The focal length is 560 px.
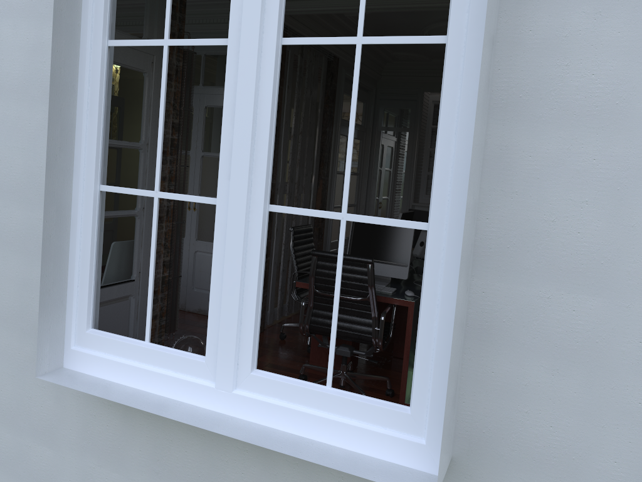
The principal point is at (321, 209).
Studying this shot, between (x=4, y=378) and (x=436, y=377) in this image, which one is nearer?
(x=436, y=377)

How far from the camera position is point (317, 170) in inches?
238

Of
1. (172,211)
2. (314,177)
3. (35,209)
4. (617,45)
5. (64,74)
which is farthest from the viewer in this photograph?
(314,177)

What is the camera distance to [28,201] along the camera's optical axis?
2422 millimetres

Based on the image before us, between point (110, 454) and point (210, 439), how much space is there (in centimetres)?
51

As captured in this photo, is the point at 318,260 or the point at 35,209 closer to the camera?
the point at 35,209

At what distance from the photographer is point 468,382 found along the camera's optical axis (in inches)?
67.6

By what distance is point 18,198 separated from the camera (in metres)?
2.45

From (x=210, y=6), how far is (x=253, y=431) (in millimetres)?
4403

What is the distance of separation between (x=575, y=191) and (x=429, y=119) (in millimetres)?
6120

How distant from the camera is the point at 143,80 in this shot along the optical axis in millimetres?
3524

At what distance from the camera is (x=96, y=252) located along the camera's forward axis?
7.08 ft

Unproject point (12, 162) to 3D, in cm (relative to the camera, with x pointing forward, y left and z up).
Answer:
(245, 136, 21)

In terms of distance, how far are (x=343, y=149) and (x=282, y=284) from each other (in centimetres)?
203

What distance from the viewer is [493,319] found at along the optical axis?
168 cm

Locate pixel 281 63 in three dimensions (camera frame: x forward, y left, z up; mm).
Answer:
(4928, 348, 1302)

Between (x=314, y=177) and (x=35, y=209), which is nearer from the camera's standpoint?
(x=35, y=209)

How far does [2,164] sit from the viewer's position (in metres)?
2.48

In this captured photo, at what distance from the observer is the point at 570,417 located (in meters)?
1.61

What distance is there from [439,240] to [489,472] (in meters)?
0.74

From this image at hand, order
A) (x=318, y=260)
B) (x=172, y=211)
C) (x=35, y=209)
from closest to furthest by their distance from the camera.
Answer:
(x=35, y=209), (x=318, y=260), (x=172, y=211)

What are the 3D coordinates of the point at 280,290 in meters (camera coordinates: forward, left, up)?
(5.50, 0.40, -0.80)

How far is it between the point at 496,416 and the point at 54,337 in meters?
1.63
